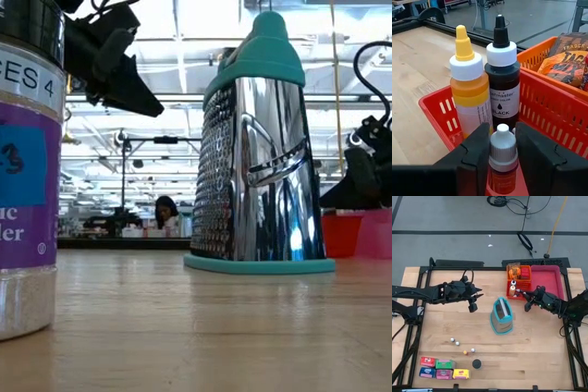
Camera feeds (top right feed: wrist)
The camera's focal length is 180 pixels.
### By how much should the gripper move forward to bring its tips level with the black bottle at (503,81) in meters?
Around 0.059 m

### Report the horizontal and vertical correction that brings the gripper in line with the black bottle at (503,81). Measure in meters.
Right 0.007 m, up 0.014 m

### Gripper needs to face the yellow bottle at (469,89). What's the shift across and up/down in meters?
Left 0.023 m, up 0.012 m

### would 0.06 m of forward travel leave the gripper short of the packet at (565,57)
(Y/N)
Y

### Give the lateral move that would center the gripper on the packet at (565,57). Measure in meters.
Right 0.101 m

